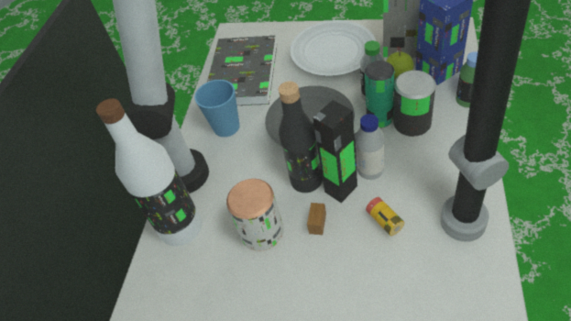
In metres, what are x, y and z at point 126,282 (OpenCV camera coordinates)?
(-0.258, 0.198, 0.827)

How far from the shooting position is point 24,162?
106.1 cm

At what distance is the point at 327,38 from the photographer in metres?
1.14

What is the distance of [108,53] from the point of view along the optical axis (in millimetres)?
1349

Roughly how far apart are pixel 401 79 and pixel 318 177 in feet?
0.77

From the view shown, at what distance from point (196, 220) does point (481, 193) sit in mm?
465

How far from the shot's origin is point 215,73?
3.550ft

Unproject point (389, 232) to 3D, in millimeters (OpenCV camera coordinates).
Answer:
(168, 116, 784)

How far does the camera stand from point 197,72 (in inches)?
82.35

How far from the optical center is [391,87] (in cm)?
87.1

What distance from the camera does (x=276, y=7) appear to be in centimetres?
231.1

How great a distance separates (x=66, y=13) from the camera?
1.17m

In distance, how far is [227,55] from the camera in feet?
3.66

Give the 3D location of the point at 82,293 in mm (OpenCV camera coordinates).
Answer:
(-502, 329, 1276)
